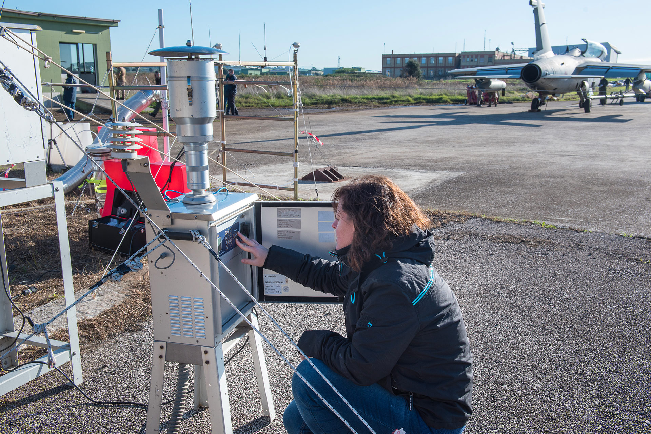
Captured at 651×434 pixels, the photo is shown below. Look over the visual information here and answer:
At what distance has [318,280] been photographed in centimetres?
241

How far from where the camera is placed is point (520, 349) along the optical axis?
3.57 meters

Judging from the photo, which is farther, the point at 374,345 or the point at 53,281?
the point at 53,281

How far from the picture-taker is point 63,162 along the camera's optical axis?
9.80 metres

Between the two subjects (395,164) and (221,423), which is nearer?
(221,423)

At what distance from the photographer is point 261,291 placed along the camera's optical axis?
266cm

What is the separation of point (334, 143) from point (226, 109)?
25.4ft

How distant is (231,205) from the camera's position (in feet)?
7.35

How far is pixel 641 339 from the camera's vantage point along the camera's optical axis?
3686mm

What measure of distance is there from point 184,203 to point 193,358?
0.77m

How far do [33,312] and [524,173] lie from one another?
9.96m

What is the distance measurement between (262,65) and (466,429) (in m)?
6.20

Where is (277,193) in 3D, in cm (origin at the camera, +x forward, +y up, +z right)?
(855, 43, -91)

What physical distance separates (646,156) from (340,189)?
46.2ft

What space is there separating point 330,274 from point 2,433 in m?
2.12

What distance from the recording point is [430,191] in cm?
895

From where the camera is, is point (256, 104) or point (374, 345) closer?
point (374, 345)

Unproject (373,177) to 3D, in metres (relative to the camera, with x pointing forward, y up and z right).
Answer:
(2.06, 0.18, 0.22)

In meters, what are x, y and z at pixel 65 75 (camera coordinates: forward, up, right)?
(27.58, 8.59, -15.71)

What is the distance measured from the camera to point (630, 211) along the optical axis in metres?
7.42

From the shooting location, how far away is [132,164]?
1.95 metres

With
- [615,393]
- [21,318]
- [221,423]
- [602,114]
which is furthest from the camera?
[602,114]

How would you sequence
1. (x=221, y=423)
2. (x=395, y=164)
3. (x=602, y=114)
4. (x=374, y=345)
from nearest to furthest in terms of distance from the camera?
(x=374, y=345) < (x=221, y=423) < (x=395, y=164) < (x=602, y=114)
